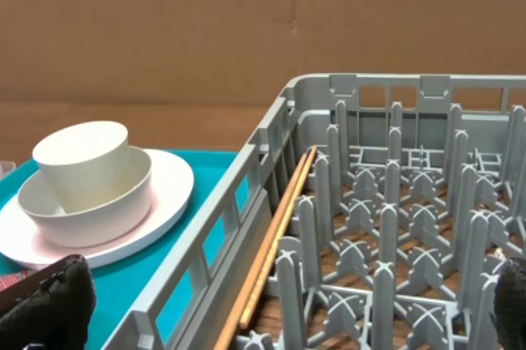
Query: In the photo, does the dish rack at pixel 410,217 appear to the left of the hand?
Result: no
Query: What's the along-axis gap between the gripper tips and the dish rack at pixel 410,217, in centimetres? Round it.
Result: around 22 cm
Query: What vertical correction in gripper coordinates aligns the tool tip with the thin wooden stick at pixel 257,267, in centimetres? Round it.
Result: down: 16 cm
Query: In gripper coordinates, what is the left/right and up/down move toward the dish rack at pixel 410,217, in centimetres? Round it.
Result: right: 10 cm / down: 15 cm
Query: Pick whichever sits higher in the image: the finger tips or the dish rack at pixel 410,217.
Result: the dish rack at pixel 410,217
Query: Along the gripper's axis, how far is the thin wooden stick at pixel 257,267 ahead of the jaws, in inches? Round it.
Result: around 7 in
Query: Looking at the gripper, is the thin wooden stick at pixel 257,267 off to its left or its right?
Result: left
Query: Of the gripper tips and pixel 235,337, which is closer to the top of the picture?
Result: the gripper tips
